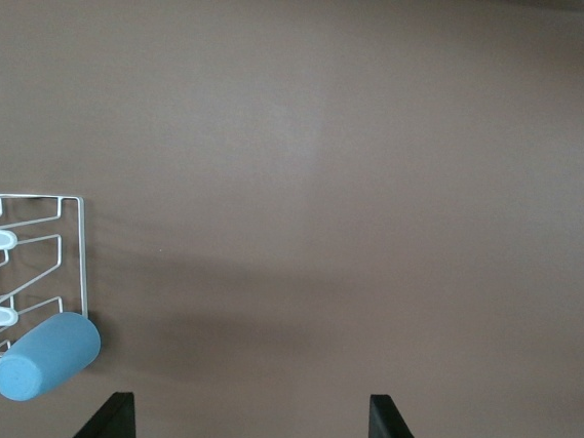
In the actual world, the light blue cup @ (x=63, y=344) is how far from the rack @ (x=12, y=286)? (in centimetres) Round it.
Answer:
Around 17 cm
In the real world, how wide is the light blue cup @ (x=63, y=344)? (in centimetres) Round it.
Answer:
Around 7 cm
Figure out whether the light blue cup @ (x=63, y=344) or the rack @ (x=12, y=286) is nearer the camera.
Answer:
The light blue cup
